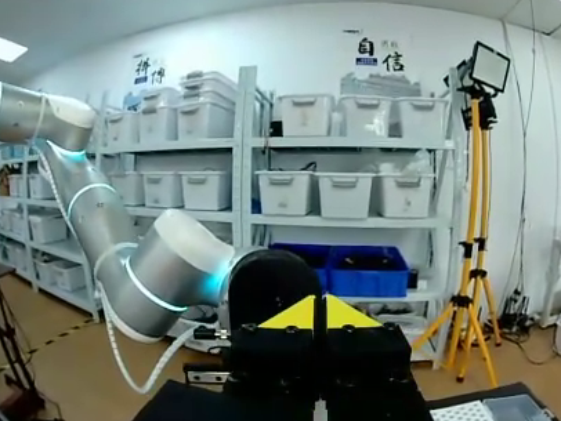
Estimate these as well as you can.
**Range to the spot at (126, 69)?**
2.330 m, roughly.

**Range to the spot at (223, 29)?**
2.099 m, roughly.

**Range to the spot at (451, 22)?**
1.691 m, roughly.

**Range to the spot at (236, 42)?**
2.079 m, roughly.

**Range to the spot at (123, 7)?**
1.821 m, roughly.

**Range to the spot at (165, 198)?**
1.770 m, roughly.

